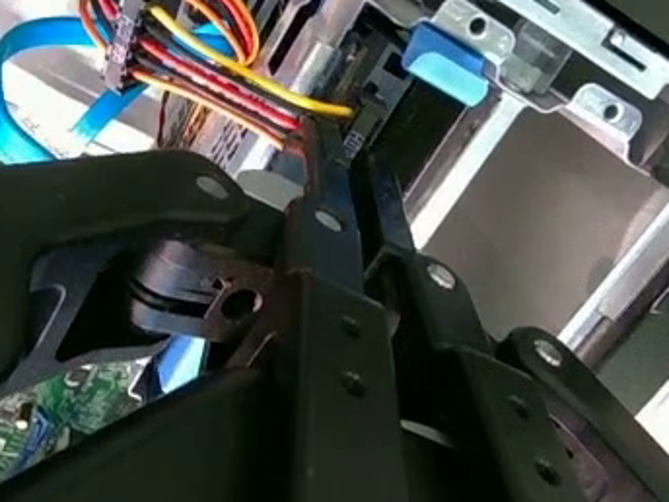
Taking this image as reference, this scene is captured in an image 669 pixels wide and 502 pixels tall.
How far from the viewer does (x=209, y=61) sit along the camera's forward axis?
14.5 cm

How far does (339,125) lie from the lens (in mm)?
156

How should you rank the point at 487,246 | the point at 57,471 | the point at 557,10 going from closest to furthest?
the point at 57,471 < the point at 557,10 < the point at 487,246

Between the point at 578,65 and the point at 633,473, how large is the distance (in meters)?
0.085

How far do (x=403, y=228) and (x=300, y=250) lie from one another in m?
0.032

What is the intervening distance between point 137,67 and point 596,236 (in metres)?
0.124

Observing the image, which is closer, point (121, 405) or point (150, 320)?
point (150, 320)

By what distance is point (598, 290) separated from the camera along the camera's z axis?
0.570 feet

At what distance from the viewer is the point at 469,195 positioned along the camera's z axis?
27.7 cm

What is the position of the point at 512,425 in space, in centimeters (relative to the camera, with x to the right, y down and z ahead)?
(2.1, 2.1, 9.4)

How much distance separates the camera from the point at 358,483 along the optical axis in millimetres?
73

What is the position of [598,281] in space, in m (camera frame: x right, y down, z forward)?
(0.059, 0.007, 0.179)

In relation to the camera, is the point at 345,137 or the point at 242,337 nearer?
the point at 242,337

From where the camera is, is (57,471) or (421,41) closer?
(57,471)

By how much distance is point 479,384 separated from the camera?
0.324 ft

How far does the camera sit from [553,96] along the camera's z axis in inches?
6.24

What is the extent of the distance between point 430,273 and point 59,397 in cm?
26.1

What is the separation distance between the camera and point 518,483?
0.084 m

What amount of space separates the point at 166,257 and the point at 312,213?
1.00 inches

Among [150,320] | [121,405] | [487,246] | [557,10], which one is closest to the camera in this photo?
[150,320]

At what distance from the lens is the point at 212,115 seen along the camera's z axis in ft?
0.713

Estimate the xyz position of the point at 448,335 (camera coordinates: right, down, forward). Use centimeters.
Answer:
(1.6, 1.2, 11.4)
